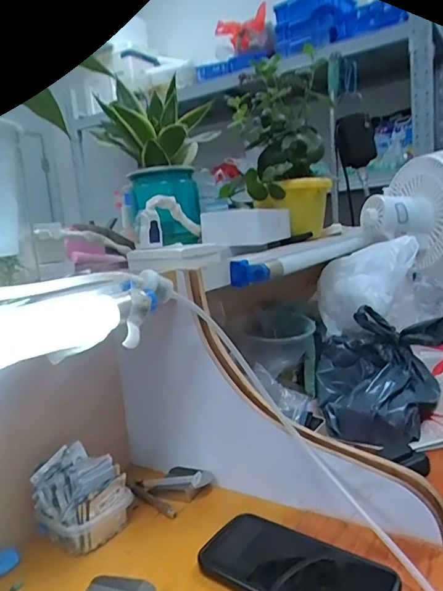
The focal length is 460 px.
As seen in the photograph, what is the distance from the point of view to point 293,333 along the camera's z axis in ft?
2.67

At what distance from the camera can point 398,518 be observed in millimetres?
423

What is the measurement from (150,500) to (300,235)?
493mm

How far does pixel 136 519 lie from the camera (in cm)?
49.7

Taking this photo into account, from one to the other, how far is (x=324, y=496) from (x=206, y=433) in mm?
153

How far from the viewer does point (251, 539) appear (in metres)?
0.42

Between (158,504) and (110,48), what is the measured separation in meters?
2.43

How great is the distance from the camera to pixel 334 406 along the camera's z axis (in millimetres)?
648

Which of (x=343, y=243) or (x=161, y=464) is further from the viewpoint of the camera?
(x=343, y=243)

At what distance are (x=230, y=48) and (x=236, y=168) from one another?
1.740 ft

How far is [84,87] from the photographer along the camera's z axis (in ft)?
8.16

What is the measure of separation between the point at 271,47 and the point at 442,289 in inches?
53.74

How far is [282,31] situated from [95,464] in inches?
75.27

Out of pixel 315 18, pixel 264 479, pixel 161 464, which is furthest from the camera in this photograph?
pixel 315 18

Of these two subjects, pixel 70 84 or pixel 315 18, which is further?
pixel 70 84

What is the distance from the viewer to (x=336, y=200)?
1173 millimetres

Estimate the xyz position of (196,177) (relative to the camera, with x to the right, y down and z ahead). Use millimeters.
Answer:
(-40, -187, 734)

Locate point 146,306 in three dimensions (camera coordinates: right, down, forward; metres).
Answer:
(-0.065, 0.010, 0.398)

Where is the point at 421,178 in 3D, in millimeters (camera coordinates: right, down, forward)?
(396, -232, 915)

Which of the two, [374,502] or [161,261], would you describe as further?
[161,261]

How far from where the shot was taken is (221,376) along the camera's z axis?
0.51m

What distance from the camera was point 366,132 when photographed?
1.10 m

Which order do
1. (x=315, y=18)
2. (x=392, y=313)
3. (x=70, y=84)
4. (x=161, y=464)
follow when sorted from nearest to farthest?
(x=161, y=464) → (x=392, y=313) → (x=315, y=18) → (x=70, y=84)
